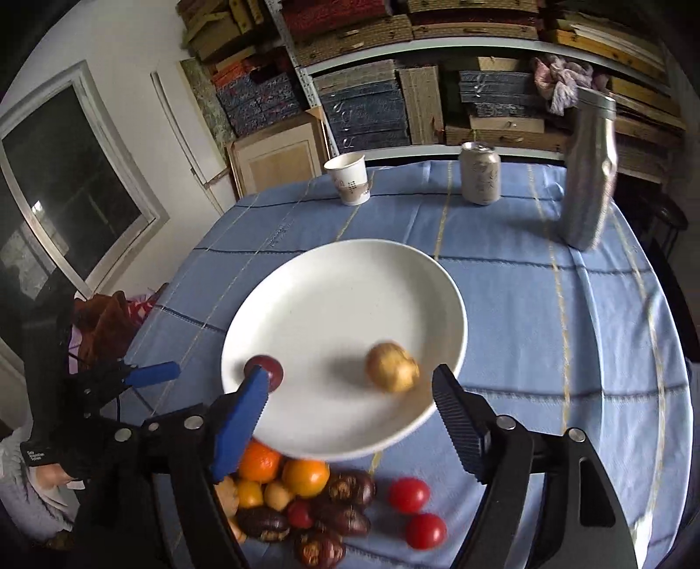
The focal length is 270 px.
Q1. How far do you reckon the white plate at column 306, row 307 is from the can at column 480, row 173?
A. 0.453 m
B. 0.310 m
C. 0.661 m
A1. B. 0.310 m

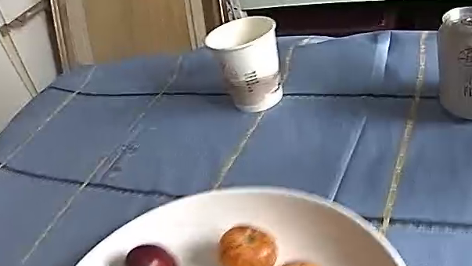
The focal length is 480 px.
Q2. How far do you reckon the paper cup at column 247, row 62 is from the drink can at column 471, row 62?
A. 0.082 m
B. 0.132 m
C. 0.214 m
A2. C. 0.214 m

